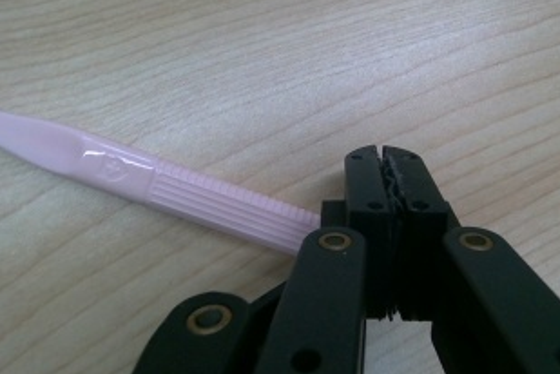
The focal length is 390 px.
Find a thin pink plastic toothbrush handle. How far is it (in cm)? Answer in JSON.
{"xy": [140, 182], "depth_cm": 10.2}
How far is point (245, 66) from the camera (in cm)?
11.0
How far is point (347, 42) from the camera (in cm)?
11.7
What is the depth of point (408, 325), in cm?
11.5
